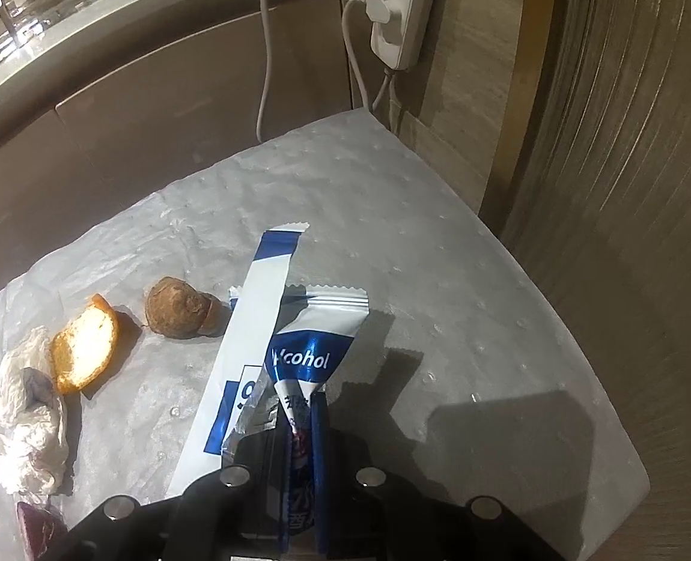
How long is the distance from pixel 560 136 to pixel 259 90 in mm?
289

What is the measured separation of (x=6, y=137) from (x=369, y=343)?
37.3cm

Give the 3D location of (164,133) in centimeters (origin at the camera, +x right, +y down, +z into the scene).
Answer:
(-17.9, -15.6, 32.6)

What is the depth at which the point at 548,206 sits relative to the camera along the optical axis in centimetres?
22.9

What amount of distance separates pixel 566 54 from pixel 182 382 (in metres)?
0.29

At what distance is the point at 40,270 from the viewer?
252 mm

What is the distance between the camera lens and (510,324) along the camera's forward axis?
204mm

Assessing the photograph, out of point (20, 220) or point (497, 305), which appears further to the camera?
point (20, 220)

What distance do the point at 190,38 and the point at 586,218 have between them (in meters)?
0.35

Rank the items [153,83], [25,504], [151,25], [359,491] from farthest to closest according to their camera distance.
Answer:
[153,83] > [151,25] > [25,504] > [359,491]

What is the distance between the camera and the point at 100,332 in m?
0.20

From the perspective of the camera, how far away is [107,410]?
185mm

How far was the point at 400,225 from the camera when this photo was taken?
0.25 meters

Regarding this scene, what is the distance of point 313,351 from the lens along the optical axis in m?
0.12

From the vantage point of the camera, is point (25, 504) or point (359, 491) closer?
point (359, 491)

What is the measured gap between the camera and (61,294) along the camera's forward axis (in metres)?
0.23

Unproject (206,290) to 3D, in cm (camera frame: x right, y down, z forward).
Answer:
(-8.9, 0.6, 22.8)
